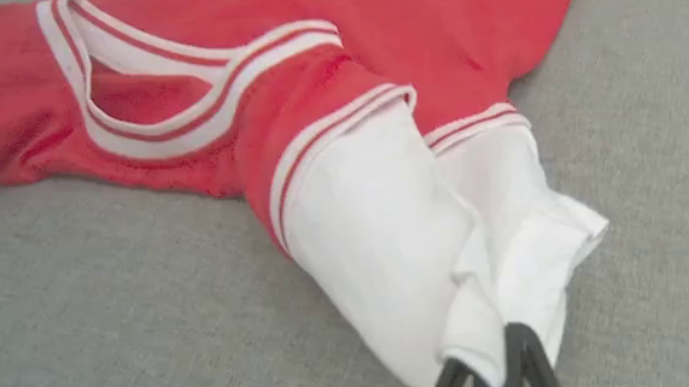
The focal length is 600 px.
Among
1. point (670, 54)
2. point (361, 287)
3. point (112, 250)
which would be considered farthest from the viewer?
point (670, 54)

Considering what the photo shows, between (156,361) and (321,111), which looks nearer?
(321,111)

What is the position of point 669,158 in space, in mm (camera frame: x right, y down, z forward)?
(141, -17, 242)

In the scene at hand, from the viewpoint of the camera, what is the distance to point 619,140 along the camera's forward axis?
25.5 cm

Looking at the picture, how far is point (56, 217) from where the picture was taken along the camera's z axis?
29.3cm

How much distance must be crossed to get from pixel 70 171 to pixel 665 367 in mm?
271

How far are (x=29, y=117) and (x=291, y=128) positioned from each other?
0.543 ft

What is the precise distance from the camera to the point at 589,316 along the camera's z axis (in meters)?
0.195

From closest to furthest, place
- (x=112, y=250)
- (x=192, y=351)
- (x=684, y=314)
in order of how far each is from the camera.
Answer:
(x=684, y=314) < (x=192, y=351) < (x=112, y=250)

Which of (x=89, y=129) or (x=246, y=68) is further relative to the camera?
(x=89, y=129)

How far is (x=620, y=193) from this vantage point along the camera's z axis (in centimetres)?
23.2

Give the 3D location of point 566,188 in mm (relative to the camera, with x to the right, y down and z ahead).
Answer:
(92, -3, 238)

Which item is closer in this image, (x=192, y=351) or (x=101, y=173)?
(x=192, y=351)

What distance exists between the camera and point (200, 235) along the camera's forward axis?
26.4 cm

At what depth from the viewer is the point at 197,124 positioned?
0.263m

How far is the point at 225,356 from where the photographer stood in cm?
22.1

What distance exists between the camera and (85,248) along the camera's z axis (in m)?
0.274

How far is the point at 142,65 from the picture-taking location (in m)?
0.287

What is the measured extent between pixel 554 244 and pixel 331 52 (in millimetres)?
120

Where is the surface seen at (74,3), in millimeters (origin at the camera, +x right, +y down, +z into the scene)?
(-120, -85, 314)

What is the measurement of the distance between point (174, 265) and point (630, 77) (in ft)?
0.759

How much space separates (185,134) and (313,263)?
122mm

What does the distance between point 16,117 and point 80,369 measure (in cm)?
12.8
